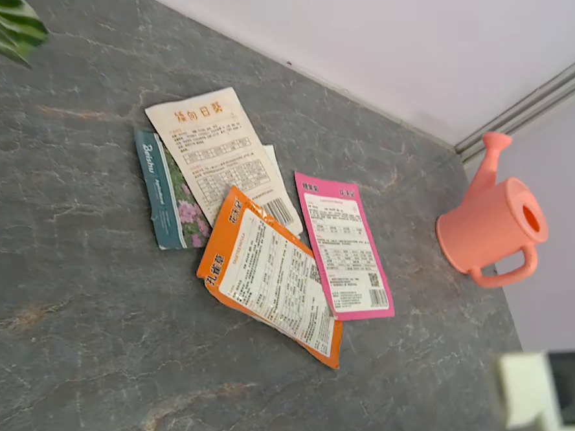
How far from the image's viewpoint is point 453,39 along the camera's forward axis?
2.173ft

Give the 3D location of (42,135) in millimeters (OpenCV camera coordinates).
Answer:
(-203, -61, 359)

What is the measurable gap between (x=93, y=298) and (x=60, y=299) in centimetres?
2.3

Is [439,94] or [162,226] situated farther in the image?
[439,94]

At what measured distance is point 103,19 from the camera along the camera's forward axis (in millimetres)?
454

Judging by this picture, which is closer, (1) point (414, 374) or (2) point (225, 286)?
(2) point (225, 286)

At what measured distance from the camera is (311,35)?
2.005ft

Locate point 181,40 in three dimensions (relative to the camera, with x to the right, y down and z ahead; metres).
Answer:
(-0.123, -0.189, 0.513)

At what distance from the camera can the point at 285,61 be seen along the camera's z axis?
0.64 meters

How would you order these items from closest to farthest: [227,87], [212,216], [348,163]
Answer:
[212,216], [227,87], [348,163]

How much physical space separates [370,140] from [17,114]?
474 mm

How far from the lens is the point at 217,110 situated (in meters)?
0.48

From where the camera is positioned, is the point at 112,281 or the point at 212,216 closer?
the point at 112,281

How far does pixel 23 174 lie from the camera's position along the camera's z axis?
0.34 meters

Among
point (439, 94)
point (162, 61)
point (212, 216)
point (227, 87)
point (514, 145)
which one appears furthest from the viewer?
point (514, 145)

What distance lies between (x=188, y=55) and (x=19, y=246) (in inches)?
11.33

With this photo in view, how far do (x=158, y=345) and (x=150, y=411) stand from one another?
0.05 metres

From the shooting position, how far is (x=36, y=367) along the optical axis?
285mm

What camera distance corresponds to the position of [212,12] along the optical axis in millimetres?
555

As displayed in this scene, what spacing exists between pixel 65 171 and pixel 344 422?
1.089ft

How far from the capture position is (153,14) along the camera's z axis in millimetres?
502

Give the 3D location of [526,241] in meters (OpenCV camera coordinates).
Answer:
(0.319, 0.033, 0.594)

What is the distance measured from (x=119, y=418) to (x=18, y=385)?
0.07m
